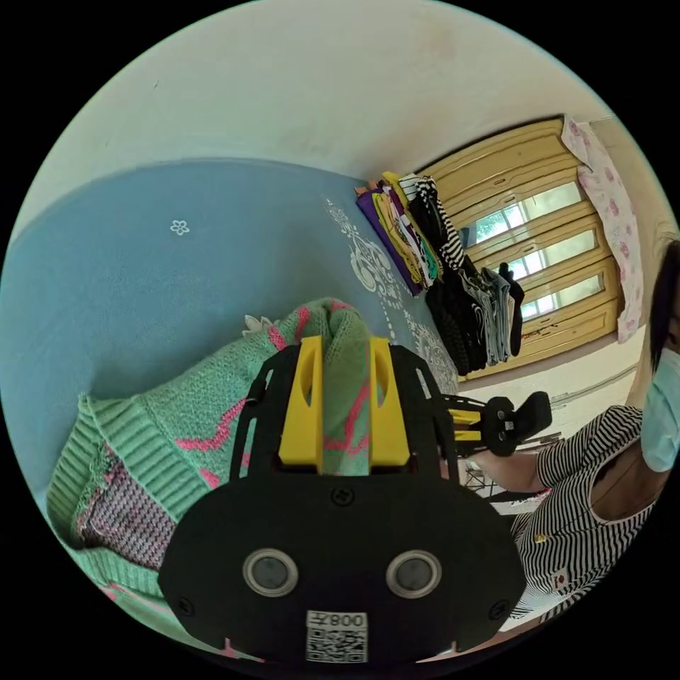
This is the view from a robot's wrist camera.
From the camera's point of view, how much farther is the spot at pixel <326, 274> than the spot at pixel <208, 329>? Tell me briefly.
by 17.5 cm
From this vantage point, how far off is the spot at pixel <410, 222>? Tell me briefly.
Estimated at 58.1 cm.
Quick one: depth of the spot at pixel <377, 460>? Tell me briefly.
That's 6.2 cm.
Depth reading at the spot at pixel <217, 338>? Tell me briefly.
18.5 cm.
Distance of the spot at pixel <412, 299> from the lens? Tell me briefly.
About 70.7 cm from the camera.
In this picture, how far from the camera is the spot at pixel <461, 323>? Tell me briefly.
Around 81.8 cm.
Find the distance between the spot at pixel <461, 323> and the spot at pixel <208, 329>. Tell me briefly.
It comes to 94.1 cm.
